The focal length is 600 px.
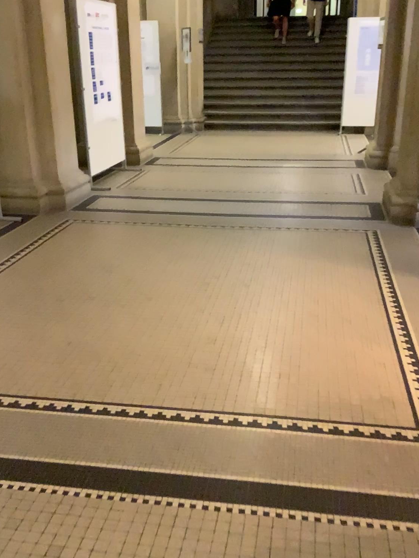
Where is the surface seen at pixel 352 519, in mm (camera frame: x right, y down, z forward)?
(454, 763, 1898)

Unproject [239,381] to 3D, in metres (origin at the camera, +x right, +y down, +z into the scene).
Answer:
(0.14, 0.47, 2.74)

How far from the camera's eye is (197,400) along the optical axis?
2.59 m

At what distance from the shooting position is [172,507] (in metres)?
1.96

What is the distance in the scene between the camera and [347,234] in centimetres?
482

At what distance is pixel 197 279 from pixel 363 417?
176 centimetres

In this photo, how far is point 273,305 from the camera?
139 inches

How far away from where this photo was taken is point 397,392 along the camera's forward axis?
2622 millimetres

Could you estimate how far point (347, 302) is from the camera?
3.56 meters

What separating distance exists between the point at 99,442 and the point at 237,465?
1.78ft

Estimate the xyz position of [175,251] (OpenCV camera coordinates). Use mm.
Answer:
(-257, -204, 4505)

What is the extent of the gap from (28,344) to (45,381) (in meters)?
0.42

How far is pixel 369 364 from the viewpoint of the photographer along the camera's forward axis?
2.86 metres

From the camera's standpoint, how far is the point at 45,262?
170 inches

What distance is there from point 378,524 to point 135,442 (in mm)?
928

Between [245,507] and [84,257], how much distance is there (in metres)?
2.82

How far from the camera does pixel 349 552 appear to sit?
1774mm
